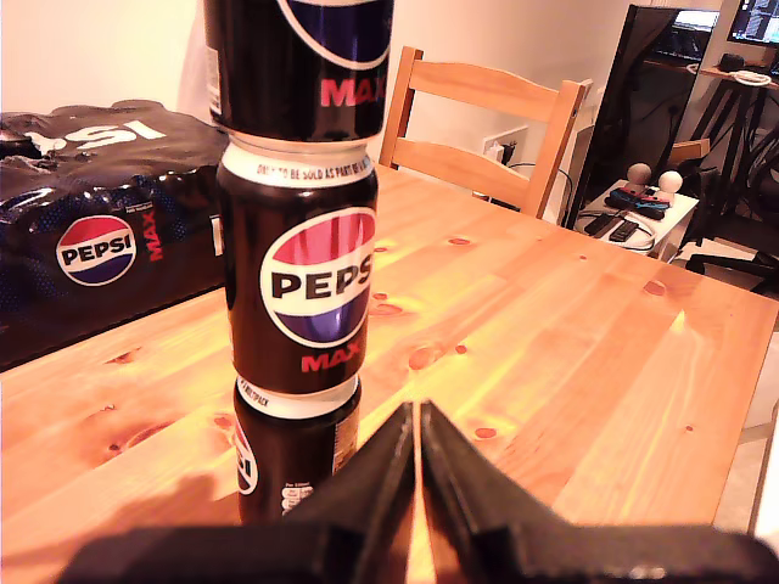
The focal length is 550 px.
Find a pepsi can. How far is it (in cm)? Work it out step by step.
Location: (296, 67)
Opposite edges: (207, 75), (386, 75)
Apparent span = 386 - 207 = 179 px
Real span: about 6.2 cm
Distance from the camera = focal length * real span / apparent span = 550 * 6.2 / 179 = 19.1 cm
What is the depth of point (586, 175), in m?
1.304
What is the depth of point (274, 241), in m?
0.205
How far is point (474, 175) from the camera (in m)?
0.939
